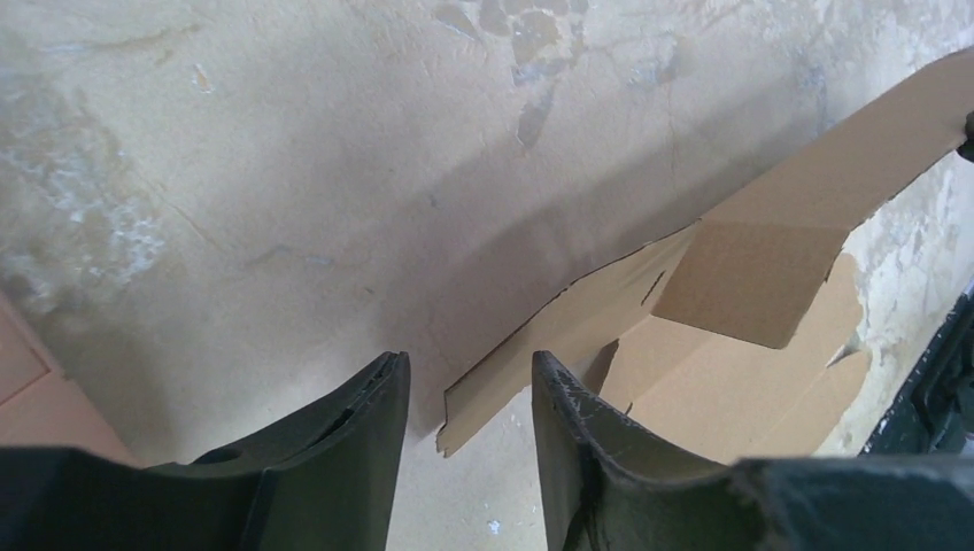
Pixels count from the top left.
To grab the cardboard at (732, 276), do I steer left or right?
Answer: right
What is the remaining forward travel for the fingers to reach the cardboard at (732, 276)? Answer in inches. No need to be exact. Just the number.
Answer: 1
